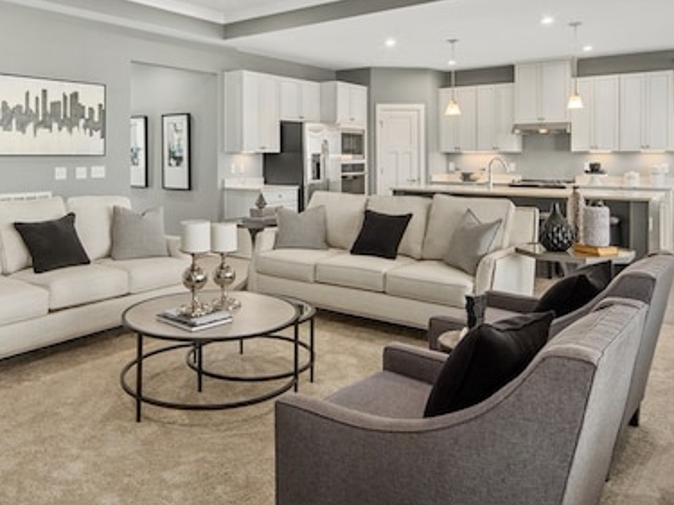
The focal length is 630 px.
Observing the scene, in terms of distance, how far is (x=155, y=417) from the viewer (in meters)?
3.01

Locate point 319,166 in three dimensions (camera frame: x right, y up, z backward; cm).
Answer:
(-25, 115, -834)

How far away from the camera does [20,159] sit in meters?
5.25

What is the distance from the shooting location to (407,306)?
4375 mm

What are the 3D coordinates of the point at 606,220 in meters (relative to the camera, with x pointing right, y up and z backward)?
(1.50, 0.19, -3.77)

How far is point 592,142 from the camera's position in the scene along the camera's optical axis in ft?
29.8

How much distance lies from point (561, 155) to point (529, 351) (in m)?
8.33

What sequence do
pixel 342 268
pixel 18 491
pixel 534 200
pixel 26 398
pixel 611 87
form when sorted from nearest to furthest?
1. pixel 18 491
2. pixel 26 398
3. pixel 342 268
4. pixel 534 200
5. pixel 611 87

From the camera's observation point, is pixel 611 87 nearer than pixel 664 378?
No

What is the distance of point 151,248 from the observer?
470 cm

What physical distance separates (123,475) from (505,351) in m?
1.60

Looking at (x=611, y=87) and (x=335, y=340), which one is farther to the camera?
(x=611, y=87)

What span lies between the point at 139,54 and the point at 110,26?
0.43 metres

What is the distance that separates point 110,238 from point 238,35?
307 cm

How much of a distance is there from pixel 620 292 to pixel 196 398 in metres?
2.01

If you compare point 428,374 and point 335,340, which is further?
point 335,340

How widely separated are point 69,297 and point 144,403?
3.55ft

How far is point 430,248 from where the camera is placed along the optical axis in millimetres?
4792

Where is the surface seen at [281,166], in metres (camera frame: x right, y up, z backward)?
(-0.74, 1.13, -8.16)

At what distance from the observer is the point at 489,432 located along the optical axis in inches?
59.1

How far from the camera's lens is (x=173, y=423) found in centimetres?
297

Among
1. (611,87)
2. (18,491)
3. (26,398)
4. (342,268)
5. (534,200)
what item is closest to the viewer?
(18,491)

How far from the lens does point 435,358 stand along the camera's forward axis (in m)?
2.47
